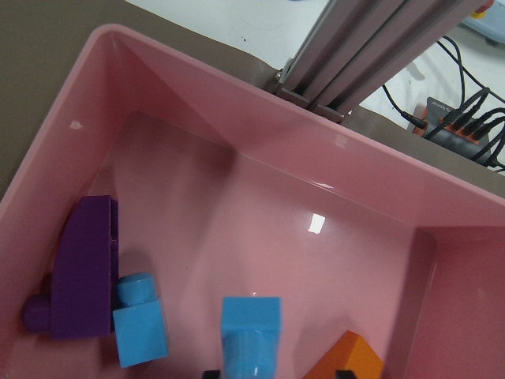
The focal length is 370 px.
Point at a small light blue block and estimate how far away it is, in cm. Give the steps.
Position in the image: (251, 325)
Opposite edges: (222, 338), (278, 338)
Size in pixels = 278 - 222 = 56 px
Actual size ≈ 2.6 cm
Distance from the camera = focal length * actual size / size in pixels = 370 * 2.6 / 56 = 17.2 cm
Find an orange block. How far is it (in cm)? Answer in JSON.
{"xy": [351, 353], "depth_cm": 27.9}
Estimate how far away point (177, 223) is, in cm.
29.6
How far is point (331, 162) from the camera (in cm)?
27.6
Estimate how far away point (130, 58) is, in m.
0.23
